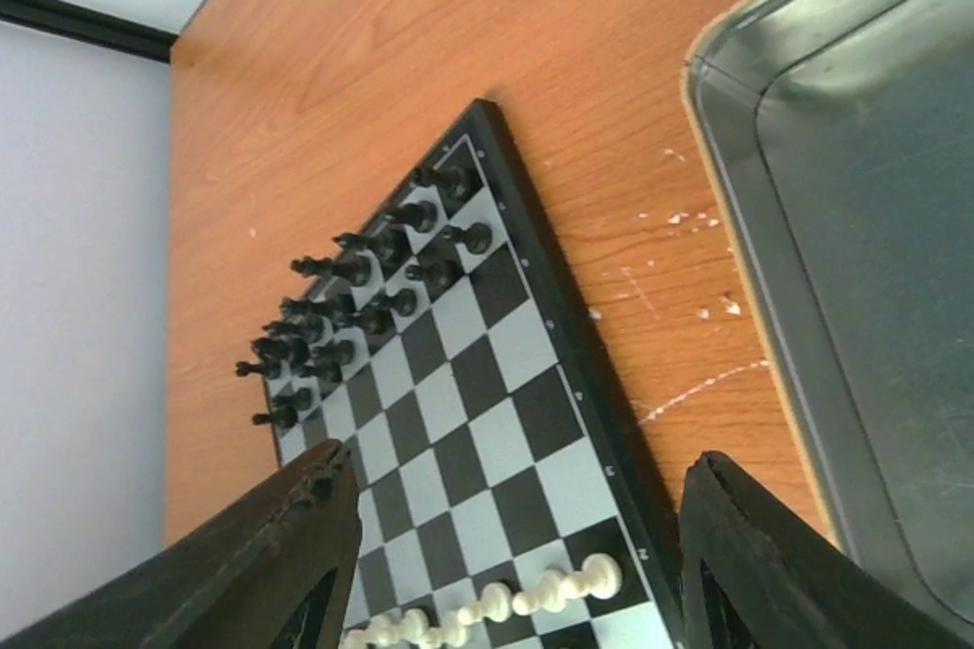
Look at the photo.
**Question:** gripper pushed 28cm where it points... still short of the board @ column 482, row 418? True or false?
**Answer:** False.

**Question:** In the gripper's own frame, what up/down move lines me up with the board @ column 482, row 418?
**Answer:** Down: 13.1cm.

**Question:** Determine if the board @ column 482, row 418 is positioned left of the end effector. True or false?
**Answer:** True.

